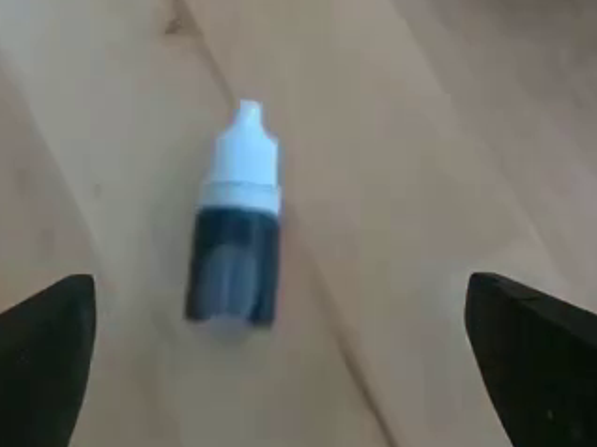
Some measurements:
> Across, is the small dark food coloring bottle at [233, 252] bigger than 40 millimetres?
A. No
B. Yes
A.
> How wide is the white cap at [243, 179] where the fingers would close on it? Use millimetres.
13 millimetres
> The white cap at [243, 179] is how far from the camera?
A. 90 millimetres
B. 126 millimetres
B.
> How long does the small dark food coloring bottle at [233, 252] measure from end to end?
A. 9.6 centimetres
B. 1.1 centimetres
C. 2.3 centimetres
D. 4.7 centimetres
D.
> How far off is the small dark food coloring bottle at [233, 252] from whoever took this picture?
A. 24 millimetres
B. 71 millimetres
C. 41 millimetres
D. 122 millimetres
D.
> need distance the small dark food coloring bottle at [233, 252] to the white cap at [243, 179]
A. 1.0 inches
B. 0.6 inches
B.
